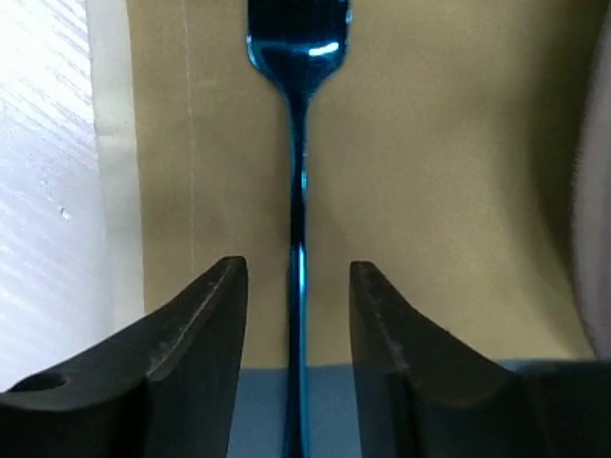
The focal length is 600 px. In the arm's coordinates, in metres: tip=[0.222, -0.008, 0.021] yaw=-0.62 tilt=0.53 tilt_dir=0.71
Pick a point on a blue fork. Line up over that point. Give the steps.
Blue fork: at (299, 55)
Where the gripper would land: (293, 250)
Error right in the image ~ 0.001 m
Error up in the image ~ 0.051 m
Image right, in the arm's axes = (cos(yaw), sin(yaw)) = (cos(-0.62), sin(-0.62)) = (0.814, -0.581)
Image up, in the arm's axes = (-sin(yaw), cos(yaw)) = (0.581, 0.814)
Move = error right * image right + error up * image up = 0.001 * (0.814, -0.581) + 0.051 * (0.581, 0.814) = (0.030, 0.041) m
Target = tip + move = (0.222, -0.008) + (0.030, 0.041) = (0.252, 0.033) m
Distance to move = sqrt(0.030**2 + 0.041**2) = 0.051 m
Lined up before moving (within 0.02 m)? 0.051 >= 0.02, so no
